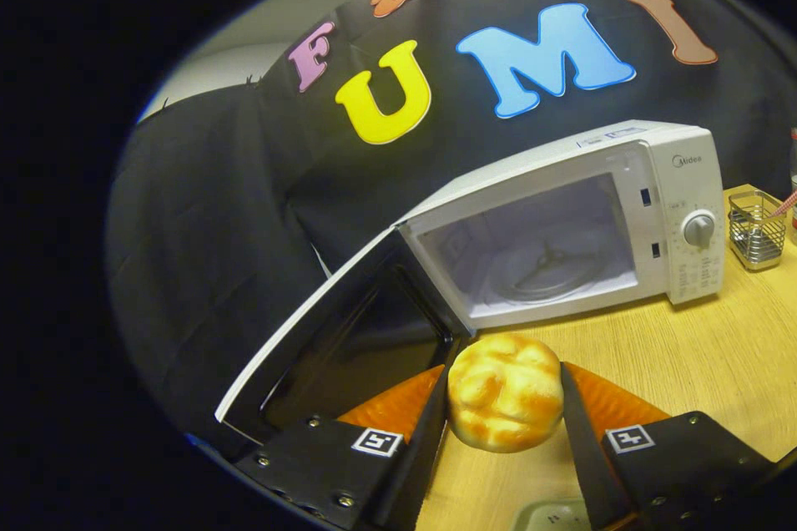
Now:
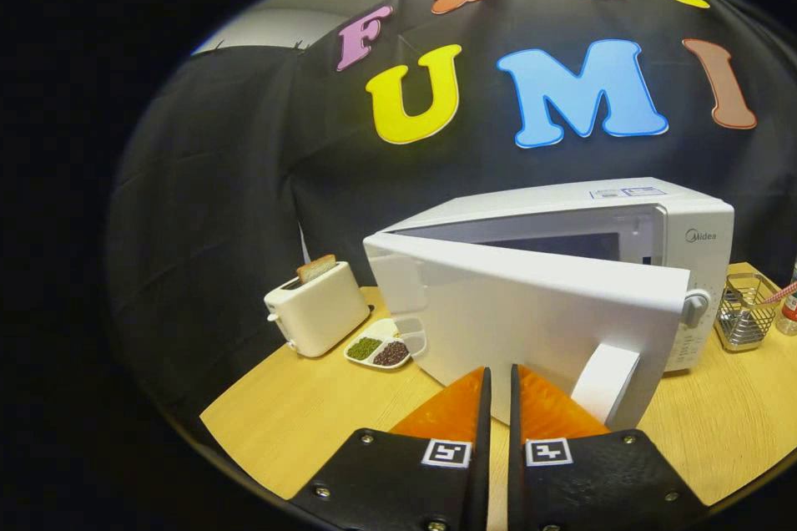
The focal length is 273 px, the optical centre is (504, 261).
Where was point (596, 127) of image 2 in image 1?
[568, 85]
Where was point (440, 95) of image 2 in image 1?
[410, 89]
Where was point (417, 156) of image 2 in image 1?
[407, 150]
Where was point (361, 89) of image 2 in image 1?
[331, 102]
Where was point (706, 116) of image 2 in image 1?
[668, 57]
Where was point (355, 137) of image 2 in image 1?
[340, 148]
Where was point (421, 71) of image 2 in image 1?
[385, 72]
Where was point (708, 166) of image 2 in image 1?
[684, 102]
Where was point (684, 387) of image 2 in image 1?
[717, 312]
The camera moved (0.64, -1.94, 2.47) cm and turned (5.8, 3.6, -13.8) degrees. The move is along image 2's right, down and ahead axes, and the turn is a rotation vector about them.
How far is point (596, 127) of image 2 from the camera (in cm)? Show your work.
In image 1: (568, 85)
Lens distortion: too large to triangulate
Estimated depth: about 50.2 cm
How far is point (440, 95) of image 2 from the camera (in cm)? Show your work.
In image 1: (410, 89)
Lens distortion: too large to triangulate
Estimated depth: about 55.4 cm
